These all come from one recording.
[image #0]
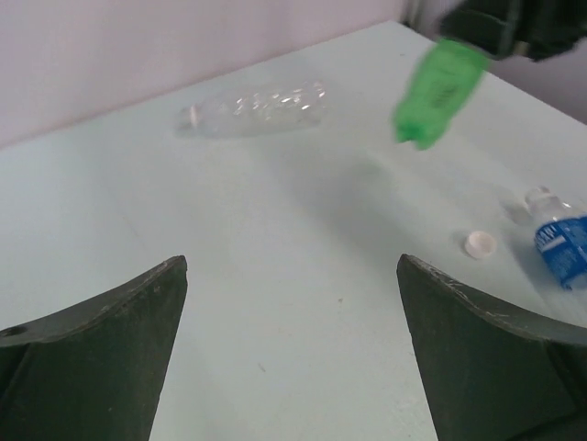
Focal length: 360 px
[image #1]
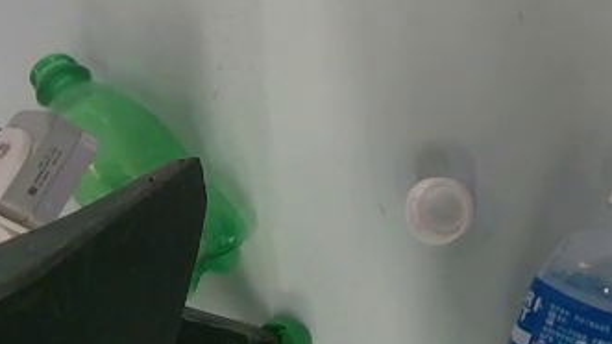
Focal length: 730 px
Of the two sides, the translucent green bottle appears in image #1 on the left.
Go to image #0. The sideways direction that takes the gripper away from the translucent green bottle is left.
